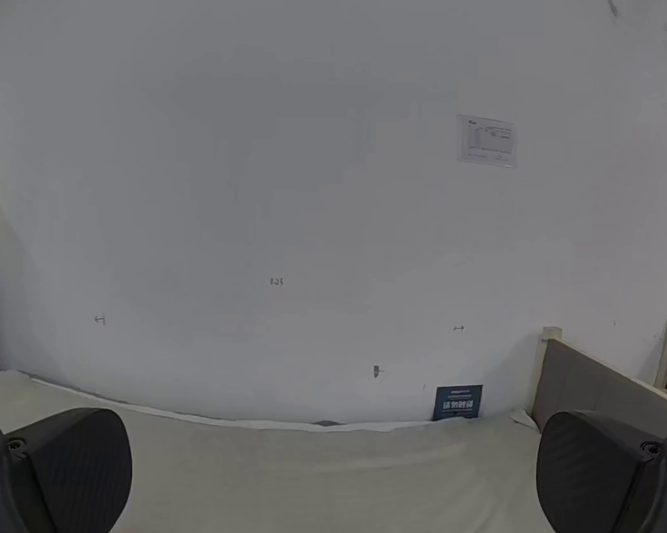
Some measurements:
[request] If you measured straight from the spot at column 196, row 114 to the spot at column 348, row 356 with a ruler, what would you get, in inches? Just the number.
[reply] 36.9
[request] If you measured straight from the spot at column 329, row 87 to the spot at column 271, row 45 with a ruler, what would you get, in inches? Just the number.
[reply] 9.8
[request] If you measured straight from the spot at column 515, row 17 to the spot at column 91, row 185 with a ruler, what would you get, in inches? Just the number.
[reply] 66.9
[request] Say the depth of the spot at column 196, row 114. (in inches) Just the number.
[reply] 42.1
